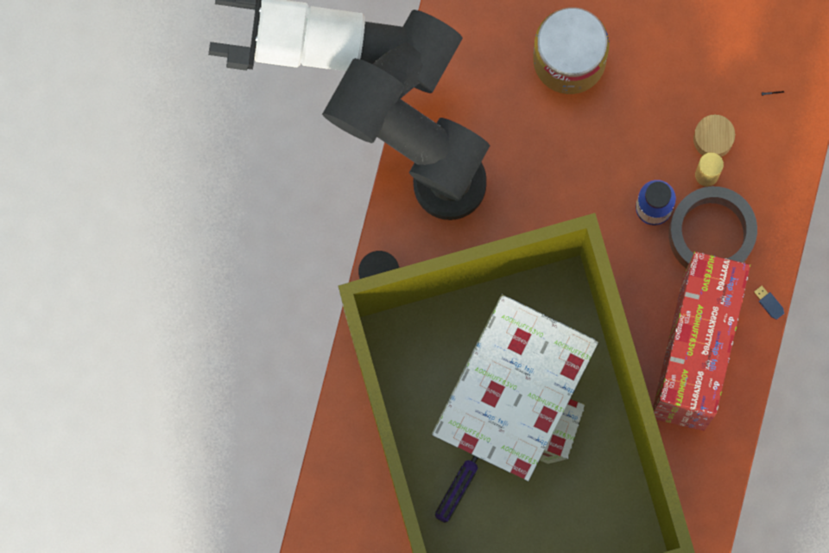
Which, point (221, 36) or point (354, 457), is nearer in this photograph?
point (354, 457)

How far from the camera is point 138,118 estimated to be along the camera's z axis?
16.236ft

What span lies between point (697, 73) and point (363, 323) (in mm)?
496

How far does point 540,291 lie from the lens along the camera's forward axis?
14.000ft

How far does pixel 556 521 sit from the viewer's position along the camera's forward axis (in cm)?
423.0

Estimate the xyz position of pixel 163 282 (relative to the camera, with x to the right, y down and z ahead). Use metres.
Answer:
(-0.341, 0.008, 4.918)

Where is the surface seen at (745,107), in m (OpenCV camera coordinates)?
(0.393, -0.200, 4.297)

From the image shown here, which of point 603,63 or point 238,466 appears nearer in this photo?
point 603,63

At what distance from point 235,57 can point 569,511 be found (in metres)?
0.667

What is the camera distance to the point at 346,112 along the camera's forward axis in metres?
4.006

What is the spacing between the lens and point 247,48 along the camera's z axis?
4066 millimetres

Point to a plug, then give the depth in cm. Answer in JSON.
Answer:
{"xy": [769, 303], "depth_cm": 425.6}

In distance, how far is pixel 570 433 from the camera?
4.171 meters

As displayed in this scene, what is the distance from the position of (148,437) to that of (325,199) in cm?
40.3

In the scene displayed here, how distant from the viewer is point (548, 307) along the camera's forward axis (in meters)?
4.264

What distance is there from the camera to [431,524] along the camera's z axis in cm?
423.2

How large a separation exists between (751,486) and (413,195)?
2.727ft
